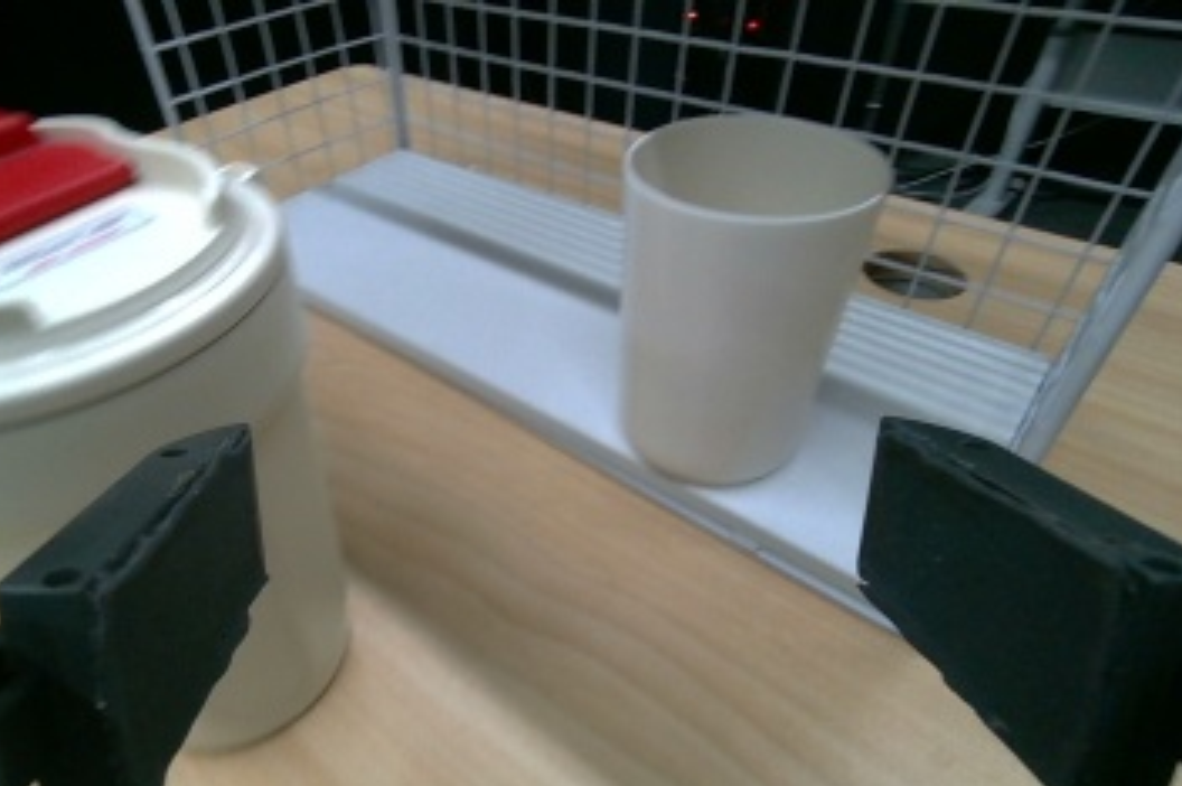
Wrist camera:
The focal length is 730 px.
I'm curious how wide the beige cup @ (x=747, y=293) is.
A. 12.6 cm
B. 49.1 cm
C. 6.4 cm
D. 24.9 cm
C
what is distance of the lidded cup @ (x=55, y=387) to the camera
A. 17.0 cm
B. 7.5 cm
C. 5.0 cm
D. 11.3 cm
D
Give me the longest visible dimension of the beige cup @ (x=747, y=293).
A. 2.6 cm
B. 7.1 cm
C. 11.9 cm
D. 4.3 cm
C
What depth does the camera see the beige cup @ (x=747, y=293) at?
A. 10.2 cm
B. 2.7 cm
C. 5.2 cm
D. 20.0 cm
D
